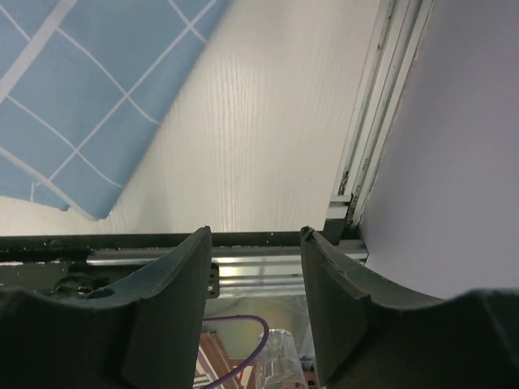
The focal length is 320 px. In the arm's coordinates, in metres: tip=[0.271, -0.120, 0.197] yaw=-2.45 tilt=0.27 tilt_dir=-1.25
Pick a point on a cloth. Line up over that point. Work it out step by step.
Cloth: at (94, 70)
Going straight down, the gripper lands at: (236, 96)
Offset right in the image ≈ -0.122 m
Offset up in the image ≈ 0.027 m
Image right, in the arm's axes = (cos(yaw), sin(yaw)) = (cos(-2.45), sin(-2.45)) = (-0.770, -0.638)
Image up, in the arm's axes = (-sin(yaw), cos(yaw)) = (0.638, -0.770)
Move = offset right × image right + offset up × image up = -0.122 × (-0.770, -0.638) + 0.027 × (0.638, -0.770) = (0.111, 0.057) m
Goal = tip + move = (0.271, -0.120) + (0.111, 0.057) = (0.382, -0.063) m
Distance to move = √(0.111² + 0.057²) = 0.125 m
Already lined up (within 0.02 m)? 0.125 ≥ 0.02, so no
